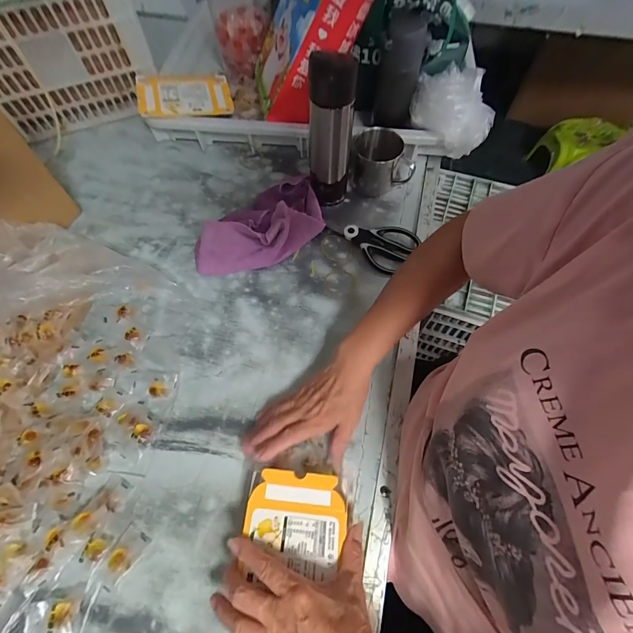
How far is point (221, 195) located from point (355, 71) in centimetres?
30.5

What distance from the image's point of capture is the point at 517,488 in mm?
238

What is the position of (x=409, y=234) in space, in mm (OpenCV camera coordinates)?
(152, -135, 554)

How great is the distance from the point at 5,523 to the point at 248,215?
500 millimetres

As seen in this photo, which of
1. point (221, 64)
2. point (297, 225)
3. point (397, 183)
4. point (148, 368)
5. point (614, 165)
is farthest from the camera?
point (221, 64)

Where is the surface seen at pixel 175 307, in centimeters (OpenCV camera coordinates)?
(-21.6, -1.3, 51.0)

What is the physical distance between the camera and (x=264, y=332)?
49.2 cm

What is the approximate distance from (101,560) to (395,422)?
0.36 m

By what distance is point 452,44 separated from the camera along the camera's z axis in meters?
0.55

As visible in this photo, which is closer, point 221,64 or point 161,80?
point 161,80

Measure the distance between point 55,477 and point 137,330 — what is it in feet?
0.64

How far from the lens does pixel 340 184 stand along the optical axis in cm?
57.1

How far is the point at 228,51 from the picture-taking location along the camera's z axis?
2.377 ft

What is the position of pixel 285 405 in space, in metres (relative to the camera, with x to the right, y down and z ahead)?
(-0.039, 0.109, 0.417)

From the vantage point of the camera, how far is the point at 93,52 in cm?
62.9

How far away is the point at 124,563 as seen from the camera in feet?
1.18

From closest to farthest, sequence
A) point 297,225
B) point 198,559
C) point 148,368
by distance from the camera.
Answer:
point 198,559, point 148,368, point 297,225

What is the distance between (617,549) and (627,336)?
11.7 centimetres

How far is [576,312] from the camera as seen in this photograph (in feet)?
0.76

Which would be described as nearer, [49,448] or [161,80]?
[49,448]

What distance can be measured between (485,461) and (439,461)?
59 millimetres

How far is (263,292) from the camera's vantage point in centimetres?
52.4

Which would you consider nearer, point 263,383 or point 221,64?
point 263,383
